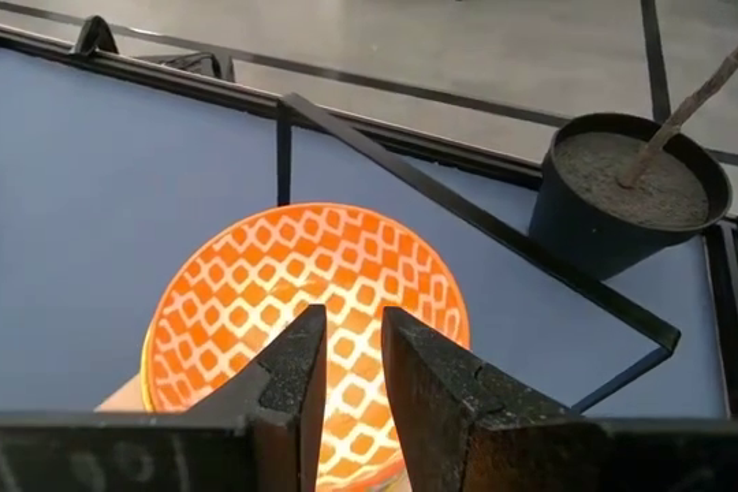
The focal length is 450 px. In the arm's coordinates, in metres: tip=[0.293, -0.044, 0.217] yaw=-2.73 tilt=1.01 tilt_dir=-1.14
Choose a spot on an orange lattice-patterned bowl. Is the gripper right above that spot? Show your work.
Orange lattice-patterned bowl: at (310, 253)
Spot straight below the gripper: (342, 487)
Gap right in the picture ≈ -0.015 m
Gap up in the picture ≈ 0.073 m
Picture right, in the arm's axes = (cos(yaw), sin(yaw)) = (cos(-2.73), sin(-2.73)) = (-0.916, -0.400)
Picture up, in the arm's axes = (-sin(yaw), cos(yaw)) = (0.400, -0.916)
Move = gap right * picture right + gap up * picture up = -0.015 * (-0.916, -0.400) + 0.073 * (0.400, -0.916) = (0.043, -0.061) m
Target = tip + move = (0.293, -0.044) + (0.043, -0.061) = (0.336, -0.105) m
Distance to move = sqrt(0.043^2 + (-0.061)^2) = 0.075 m
Lined up (within 0.02 m)? 0.075 >= 0.02, so no
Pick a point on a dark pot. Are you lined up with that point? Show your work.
Dark pot: at (592, 238)
Spot straight below the gripper: (342, 487)
Gap right in the picture ≈ 0.187 m
Gap up in the picture ≈ 0.151 m
Picture right, in the arm's axes = (cos(yaw), sin(yaw)) = (cos(-2.73), sin(-2.73)) = (-0.916, -0.400)
Picture up, in the arm's axes = (-sin(yaw), cos(yaw)) = (0.400, -0.916)
Move = gap right * picture right + gap up * picture up = 0.187 * (-0.916, -0.400) + 0.151 * (0.400, -0.916) = (-0.111, -0.213) m
Target = tip + move = (0.293, -0.044) + (-0.111, -0.213) = (0.182, -0.257) m
Distance to move = sqrt((-0.111)^2 + (-0.213)^2) = 0.240 m
Lined up (within 0.02 m)? 0.240 >= 0.02, so no
